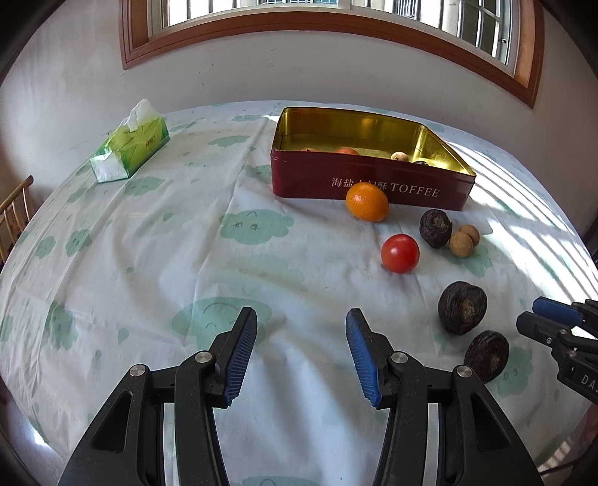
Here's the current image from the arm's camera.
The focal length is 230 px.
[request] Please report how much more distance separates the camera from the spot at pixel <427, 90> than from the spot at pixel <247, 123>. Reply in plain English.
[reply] Something like 12.1 cm.
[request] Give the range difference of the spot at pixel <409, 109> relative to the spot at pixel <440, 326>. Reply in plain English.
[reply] Close to 42.8 cm.
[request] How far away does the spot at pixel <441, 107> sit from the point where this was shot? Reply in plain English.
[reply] That's 53.4 cm.
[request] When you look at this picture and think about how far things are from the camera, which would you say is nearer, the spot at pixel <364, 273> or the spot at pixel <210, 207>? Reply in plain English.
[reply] The spot at pixel <364, 273> is closer.
